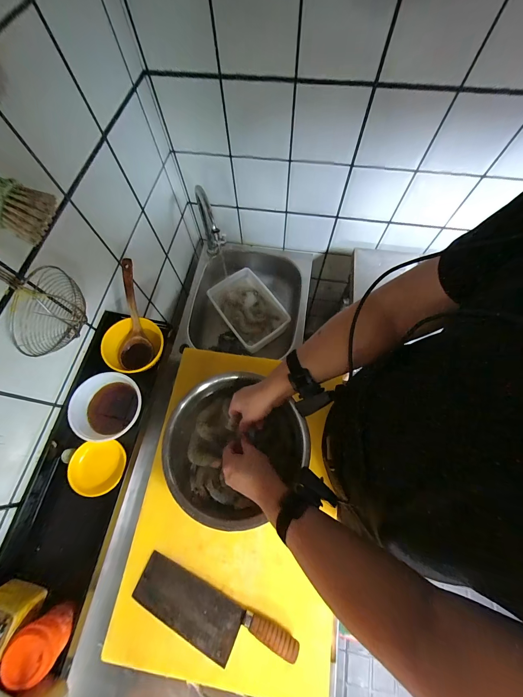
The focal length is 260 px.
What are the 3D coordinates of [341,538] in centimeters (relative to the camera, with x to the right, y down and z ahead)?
(10.2, 24.4, 33.7)

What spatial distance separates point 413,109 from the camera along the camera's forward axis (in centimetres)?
51.9

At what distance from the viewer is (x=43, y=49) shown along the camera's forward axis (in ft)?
1.251

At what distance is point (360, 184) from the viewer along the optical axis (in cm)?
66.5

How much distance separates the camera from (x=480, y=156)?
55.6cm

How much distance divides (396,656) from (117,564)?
571 millimetres

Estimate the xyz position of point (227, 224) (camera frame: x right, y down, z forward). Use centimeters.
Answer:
(-11.0, -40.4, 85.8)

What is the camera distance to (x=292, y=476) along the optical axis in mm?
431

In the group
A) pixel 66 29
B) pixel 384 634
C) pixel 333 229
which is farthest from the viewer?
pixel 333 229

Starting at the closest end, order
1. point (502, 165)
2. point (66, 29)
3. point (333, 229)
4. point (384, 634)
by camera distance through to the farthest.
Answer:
point (384, 634), point (66, 29), point (502, 165), point (333, 229)

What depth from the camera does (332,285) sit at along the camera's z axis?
3.460 feet

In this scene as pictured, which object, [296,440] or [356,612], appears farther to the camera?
[296,440]

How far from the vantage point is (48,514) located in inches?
17.62

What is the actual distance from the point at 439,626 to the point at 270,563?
1.055 ft

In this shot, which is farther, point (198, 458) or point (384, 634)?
point (198, 458)

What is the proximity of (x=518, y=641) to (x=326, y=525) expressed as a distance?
18.8 centimetres

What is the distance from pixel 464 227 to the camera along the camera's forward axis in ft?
2.334

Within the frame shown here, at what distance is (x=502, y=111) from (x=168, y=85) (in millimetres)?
666

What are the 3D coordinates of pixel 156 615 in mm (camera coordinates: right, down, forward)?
(-190, 482, 474)

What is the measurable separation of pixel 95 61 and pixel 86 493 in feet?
2.602

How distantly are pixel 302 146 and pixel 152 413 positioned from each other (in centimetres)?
75.0

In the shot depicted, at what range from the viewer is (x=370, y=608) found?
0.275 meters

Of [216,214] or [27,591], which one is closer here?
[27,591]
